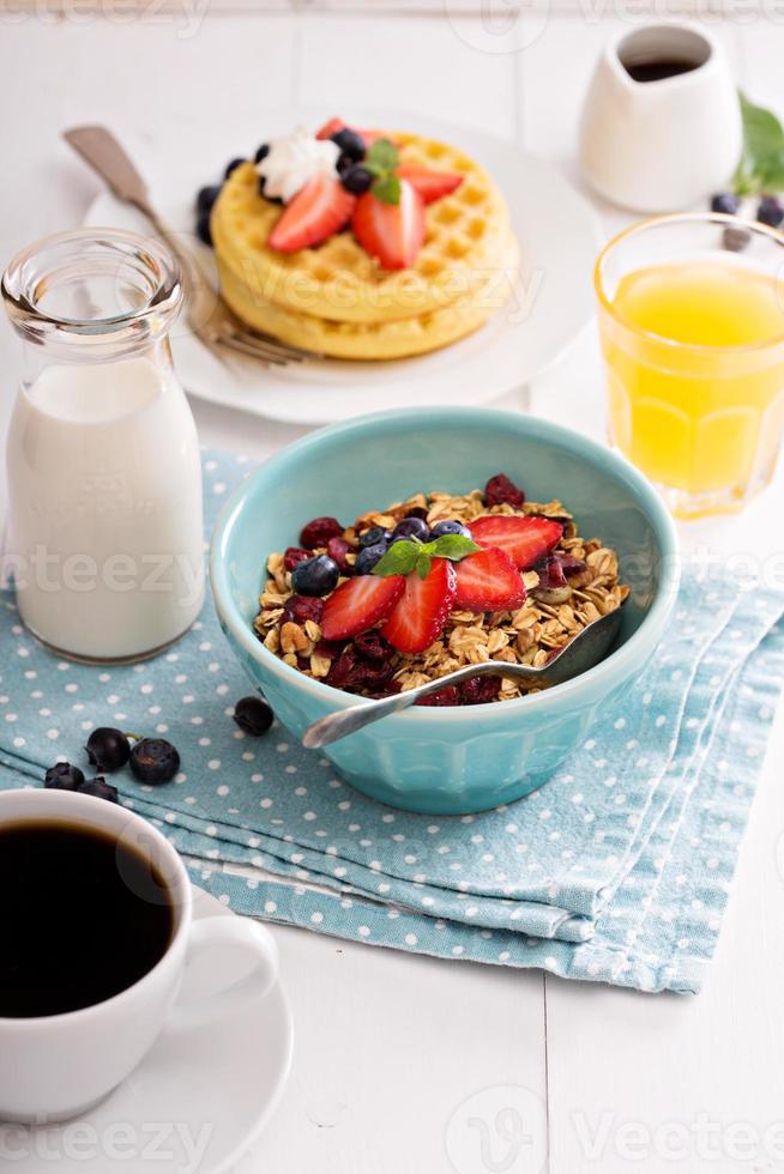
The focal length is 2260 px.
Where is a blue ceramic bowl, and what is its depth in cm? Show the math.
Position in the image: (452, 466)
Opposite edges: (236, 495), (632, 678)
Size in the image = √((632 - 236)² + (678 - 495)²) = 436 px
True size ≈ 16.2 cm
Distance from the camera = focal length · true size / size in the image = 2260 · 16.2 / 436 = 84.0 cm
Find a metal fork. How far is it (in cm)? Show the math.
Position in the image: (194, 277)
Opposite edges: (79, 128), (266, 365)
Size in the image = √((266 - 79)² + (365 - 128)²) = 302 px
True size ≈ 13.8 cm
Distance from the camera = focal length · true size / size in the image = 2260 · 13.8 / 302 = 103.3 cm
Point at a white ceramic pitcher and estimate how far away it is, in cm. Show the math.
Position in the image: (662, 120)
Opposite edges: (645, 211), (679, 24)
Size in the image = √((679 - 645)² + (211 - 24)²) = 190 px
True size ≈ 9.0 cm
Distance from the camera = focal length · true size / size in the image = 2260 · 9.0 / 190 = 107.1 cm
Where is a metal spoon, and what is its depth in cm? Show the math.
Position in the image: (544, 675)
Opposite edges: (302, 737), (616, 634)
Size in the image = √((616 - 302)² + (737 - 634)²) = 330 px
True size ≈ 11.7 cm
Distance from the camera = focal length · true size / size in the image = 2260 · 11.7 / 330 = 80.1 cm
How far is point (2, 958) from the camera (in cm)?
71.1
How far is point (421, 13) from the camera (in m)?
1.244
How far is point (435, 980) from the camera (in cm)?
78.0
